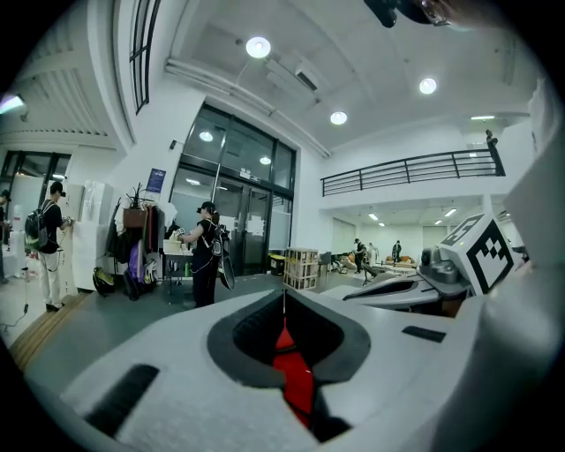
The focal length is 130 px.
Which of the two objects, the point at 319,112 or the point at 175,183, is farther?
the point at 319,112

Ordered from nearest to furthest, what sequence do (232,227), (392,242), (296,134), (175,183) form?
(175,183)
(232,227)
(296,134)
(392,242)

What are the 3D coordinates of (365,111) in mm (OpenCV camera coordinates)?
(2638, -3693, 3118)

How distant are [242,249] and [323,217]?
3473mm

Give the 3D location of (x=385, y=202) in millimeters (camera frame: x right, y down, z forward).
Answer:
(3148, -722, 3514)

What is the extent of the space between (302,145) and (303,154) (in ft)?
1.205

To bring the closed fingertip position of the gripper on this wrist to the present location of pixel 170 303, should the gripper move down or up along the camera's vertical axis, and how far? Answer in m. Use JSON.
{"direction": "down", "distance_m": 1.062}

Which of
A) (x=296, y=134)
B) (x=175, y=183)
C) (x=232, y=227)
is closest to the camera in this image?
(x=175, y=183)

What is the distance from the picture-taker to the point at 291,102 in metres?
3.248

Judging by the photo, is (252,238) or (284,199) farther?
(284,199)

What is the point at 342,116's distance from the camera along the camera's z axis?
3.267 metres

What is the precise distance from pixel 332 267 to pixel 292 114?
6100mm

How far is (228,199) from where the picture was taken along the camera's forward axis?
10.283 feet

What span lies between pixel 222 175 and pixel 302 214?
271.1cm

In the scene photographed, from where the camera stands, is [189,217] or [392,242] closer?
[189,217]

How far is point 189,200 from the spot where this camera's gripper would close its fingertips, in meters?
3.200

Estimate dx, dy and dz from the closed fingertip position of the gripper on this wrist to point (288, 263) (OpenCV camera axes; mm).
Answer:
(111, 823, 2939)

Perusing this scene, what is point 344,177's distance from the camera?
4.599 meters

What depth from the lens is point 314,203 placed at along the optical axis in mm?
4928

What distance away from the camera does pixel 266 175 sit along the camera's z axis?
4002mm

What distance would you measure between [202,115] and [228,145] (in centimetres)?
111.2

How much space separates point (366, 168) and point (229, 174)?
169.95 inches

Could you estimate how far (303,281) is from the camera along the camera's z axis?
279.5cm

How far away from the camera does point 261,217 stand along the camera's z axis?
379.0 cm

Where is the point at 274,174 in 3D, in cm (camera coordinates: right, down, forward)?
(-28.7, -164.8, 409.9)

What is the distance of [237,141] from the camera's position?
3.312 meters

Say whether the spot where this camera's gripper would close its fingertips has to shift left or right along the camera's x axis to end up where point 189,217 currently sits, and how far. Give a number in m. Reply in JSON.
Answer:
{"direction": "left", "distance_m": 2.004}
